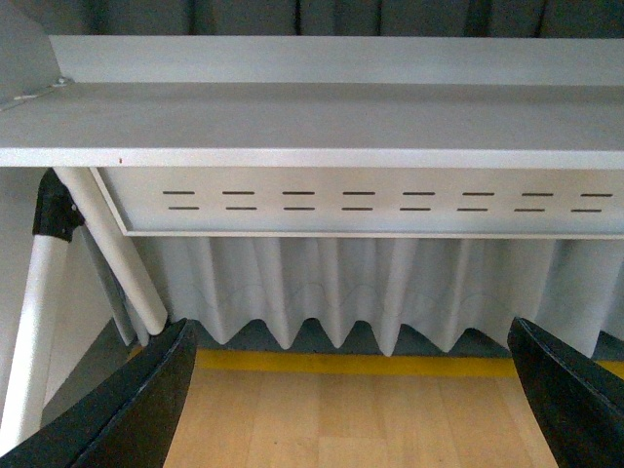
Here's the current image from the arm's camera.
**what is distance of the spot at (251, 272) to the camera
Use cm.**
75.2 cm

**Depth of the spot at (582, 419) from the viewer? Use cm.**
7.5 cm

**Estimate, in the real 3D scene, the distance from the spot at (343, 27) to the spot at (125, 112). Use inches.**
13.0 in

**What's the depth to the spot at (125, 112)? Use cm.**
43.8 cm

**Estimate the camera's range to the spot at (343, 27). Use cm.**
56.3 cm

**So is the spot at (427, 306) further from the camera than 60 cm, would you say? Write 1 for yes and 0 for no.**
1

